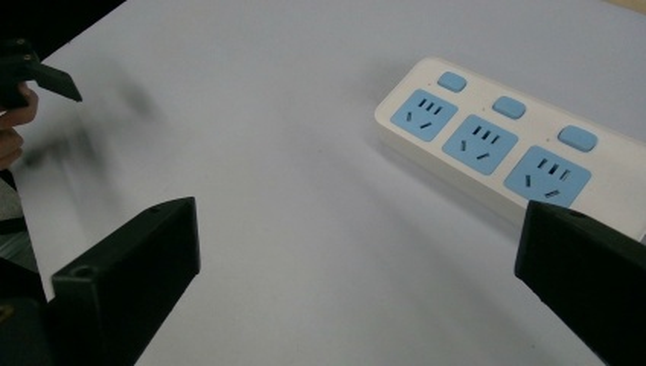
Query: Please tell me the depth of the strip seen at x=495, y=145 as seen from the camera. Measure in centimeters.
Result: Roughly 20 cm.
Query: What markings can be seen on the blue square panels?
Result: Dark slots for plugs
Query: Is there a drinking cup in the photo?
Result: No, there isn't one.
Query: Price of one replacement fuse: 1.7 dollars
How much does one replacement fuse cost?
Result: 1.7 dollars
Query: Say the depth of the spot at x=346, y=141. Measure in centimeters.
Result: That's 27 cm.
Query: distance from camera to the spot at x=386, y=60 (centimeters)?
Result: Approximately 29 cm.
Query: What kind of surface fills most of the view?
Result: It is a smooth, plain, light grey surface, like a tabletop.
